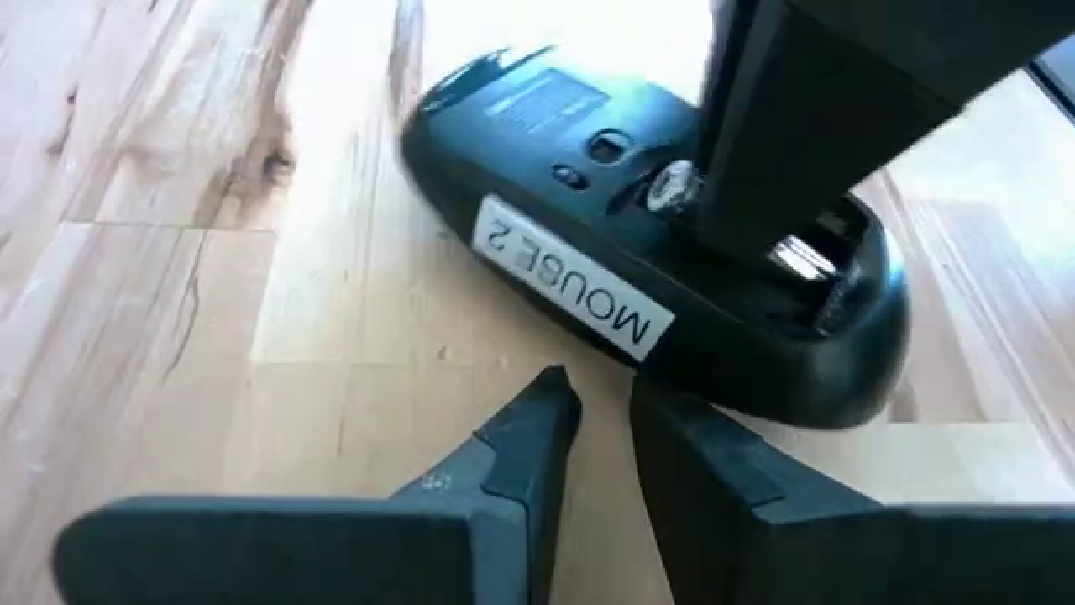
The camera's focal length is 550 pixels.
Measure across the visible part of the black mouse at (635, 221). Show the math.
Physical size ≈ 10.5 cm
Edges: (422, 100), (898, 370)
Size in the image = sqrt((898 - 422)^2 + (370 - 100)^2) = 547 px
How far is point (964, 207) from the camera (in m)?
0.16
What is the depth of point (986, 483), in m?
0.11
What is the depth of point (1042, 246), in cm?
15.9
